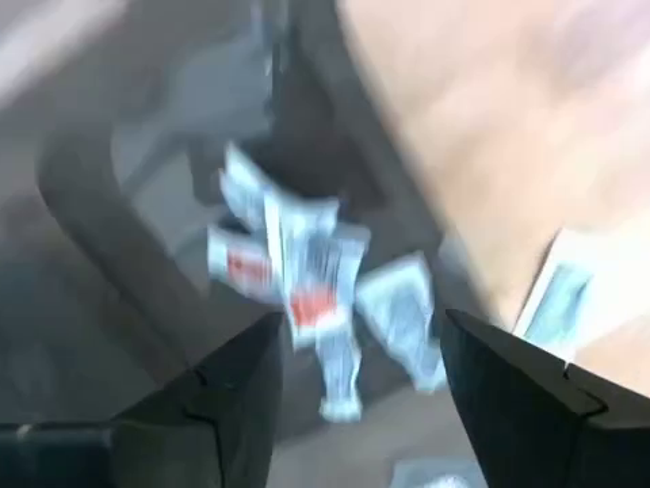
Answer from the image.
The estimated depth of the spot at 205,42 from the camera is 156 mm.
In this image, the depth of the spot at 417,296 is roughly 193 mm.
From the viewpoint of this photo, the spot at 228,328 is 196 mm away.
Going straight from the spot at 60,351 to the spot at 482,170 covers 200 mm.
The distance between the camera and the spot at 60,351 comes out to 194 mm.
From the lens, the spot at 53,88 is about 158 mm away.
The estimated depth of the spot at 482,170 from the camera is 178 mm.
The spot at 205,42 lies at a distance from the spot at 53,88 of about 59 mm.
